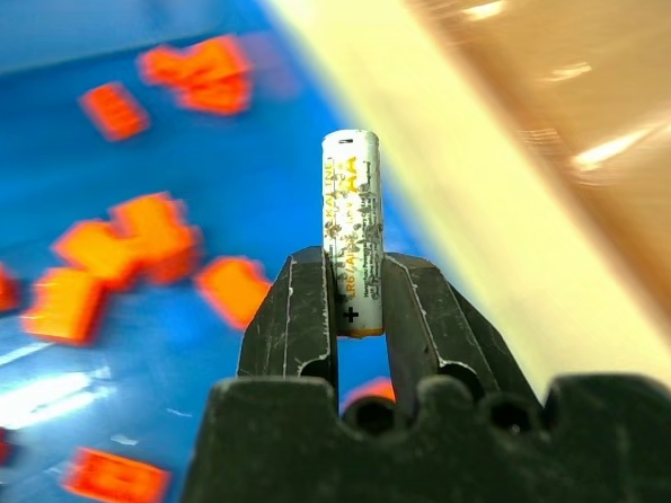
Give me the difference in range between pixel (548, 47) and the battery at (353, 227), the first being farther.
9.3in.
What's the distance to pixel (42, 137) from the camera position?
9.2in.
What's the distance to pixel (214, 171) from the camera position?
9.6in.
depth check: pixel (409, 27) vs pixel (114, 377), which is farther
Pixel (409, 27).
